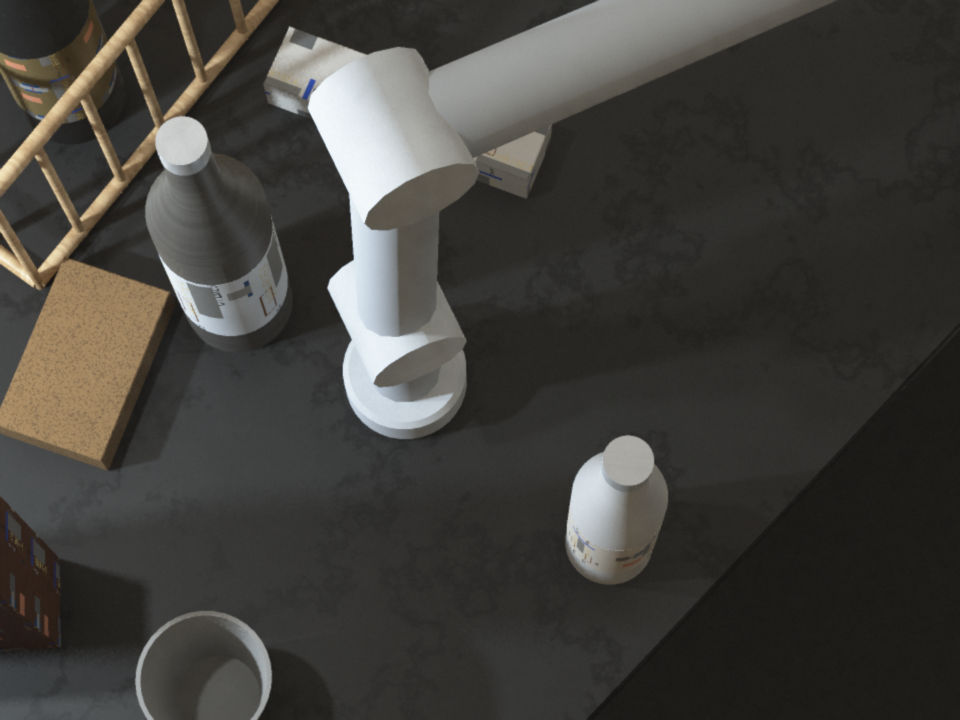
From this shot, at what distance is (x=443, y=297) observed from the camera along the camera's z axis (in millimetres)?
1410

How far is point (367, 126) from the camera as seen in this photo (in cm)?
111.8

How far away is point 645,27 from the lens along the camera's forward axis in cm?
116.2

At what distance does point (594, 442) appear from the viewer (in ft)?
5.096

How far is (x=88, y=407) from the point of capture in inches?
60.32

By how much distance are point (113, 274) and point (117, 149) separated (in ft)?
0.356

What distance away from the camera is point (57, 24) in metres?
1.444

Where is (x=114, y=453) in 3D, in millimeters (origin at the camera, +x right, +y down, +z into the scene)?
(-252, 64, 1550)

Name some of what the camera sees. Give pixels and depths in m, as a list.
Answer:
- cup (203, 670): 1.507 m

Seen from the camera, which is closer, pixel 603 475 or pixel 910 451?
pixel 603 475

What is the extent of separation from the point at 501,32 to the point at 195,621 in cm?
49.3

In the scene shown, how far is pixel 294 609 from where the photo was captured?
1522 millimetres

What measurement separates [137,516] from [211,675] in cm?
12.3

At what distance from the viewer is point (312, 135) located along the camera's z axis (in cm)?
161.8

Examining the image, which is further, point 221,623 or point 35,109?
point 35,109

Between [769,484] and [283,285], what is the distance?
1.177 feet

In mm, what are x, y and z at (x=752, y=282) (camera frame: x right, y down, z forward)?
(192, -55, 1585)

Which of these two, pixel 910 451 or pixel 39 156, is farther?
pixel 910 451
